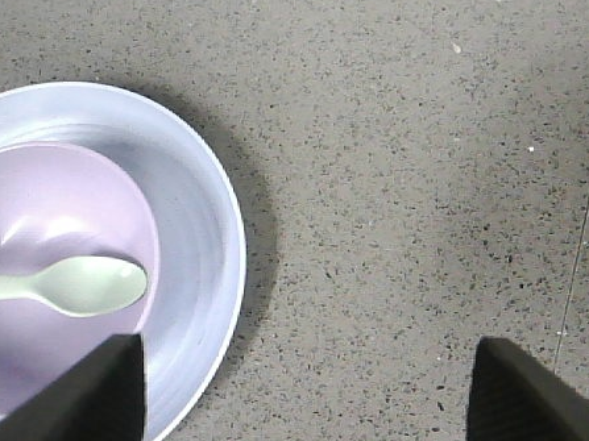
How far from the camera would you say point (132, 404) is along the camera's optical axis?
103 mm

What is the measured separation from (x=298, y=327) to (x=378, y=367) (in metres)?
0.05

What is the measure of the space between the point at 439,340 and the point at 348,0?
0.22m

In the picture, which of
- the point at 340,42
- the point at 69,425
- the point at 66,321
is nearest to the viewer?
the point at 69,425

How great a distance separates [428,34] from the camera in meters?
0.40

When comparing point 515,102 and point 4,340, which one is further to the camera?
point 515,102

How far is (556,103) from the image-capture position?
1.229 ft

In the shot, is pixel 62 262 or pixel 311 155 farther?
pixel 311 155

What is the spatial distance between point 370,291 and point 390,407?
61 mm

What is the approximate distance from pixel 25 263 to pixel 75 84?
10.8 cm

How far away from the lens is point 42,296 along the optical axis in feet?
1.10

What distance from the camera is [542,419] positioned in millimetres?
88

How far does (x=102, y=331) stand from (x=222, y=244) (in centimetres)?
7.9

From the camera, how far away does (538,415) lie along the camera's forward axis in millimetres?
89

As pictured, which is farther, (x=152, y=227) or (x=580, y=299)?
(x=580, y=299)

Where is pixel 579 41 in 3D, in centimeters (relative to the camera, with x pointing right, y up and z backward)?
(17.0, 10.7, -38.7)

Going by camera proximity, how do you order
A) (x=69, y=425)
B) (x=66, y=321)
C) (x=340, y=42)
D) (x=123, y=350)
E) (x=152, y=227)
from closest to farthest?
1. (x=69, y=425)
2. (x=123, y=350)
3. (x=152, y=227)
4. (x=66, y=321)
5. (x=340, y=42)

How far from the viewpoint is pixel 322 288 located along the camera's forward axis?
35.5 centimetres

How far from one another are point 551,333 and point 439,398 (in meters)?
0.07

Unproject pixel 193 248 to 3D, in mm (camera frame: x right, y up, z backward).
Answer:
(-57, -16, -364)

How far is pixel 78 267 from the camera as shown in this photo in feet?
1.16

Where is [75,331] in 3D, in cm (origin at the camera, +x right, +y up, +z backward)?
(-11.8, -6.0, -35.6)

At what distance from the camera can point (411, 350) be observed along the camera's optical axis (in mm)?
337
